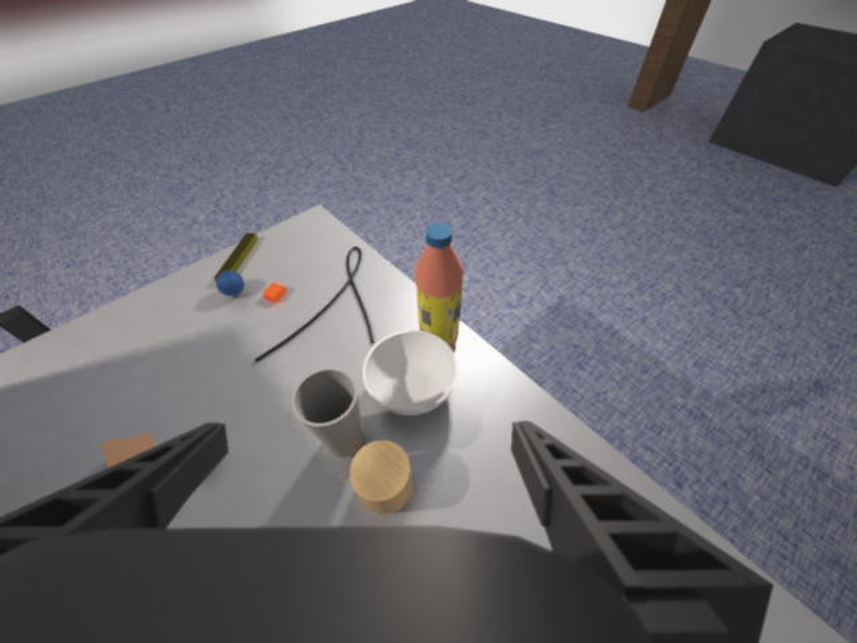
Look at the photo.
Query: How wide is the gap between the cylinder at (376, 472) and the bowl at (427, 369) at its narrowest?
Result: 40 mm
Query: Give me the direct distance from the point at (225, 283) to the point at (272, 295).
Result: 73 mm
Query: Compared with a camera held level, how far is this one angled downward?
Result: 51 degrees
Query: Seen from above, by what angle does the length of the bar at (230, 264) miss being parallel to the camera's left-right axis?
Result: 80 degrees
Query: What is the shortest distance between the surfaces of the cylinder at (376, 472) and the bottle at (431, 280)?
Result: 165 mm
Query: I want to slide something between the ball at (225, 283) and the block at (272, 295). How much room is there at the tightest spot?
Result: 36 mm
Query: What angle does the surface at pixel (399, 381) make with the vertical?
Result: 88 degrees
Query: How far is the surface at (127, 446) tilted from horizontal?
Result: 40 degrees
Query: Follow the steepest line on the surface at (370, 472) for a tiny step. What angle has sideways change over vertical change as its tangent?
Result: 90 degrees
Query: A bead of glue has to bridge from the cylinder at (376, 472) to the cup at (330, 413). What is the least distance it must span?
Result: 18 mm
